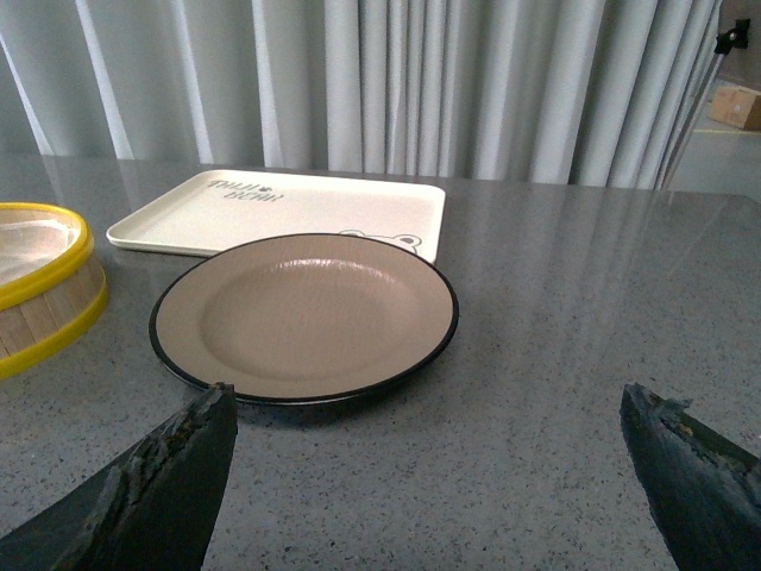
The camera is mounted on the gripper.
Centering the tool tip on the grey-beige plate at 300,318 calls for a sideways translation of 74 millimetres left.
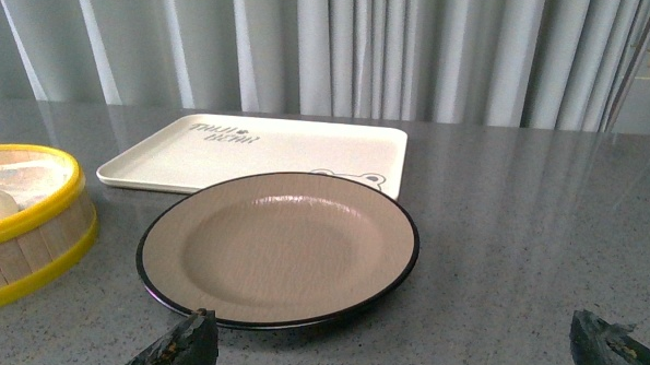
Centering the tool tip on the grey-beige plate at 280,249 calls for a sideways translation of 70 millimetres left.
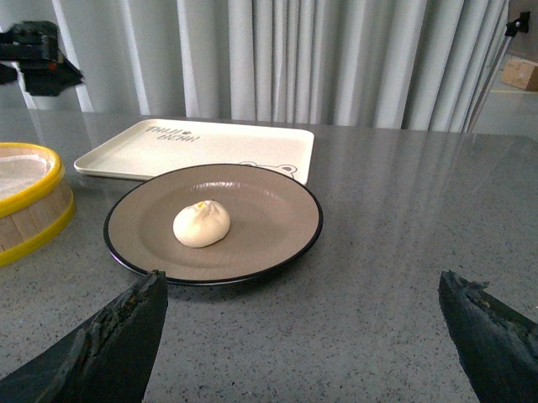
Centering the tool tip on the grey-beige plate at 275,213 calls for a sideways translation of 2 millimetres left.
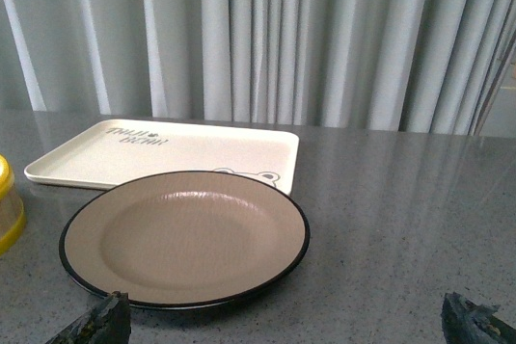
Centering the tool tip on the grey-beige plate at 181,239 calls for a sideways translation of 74 millimetres left.
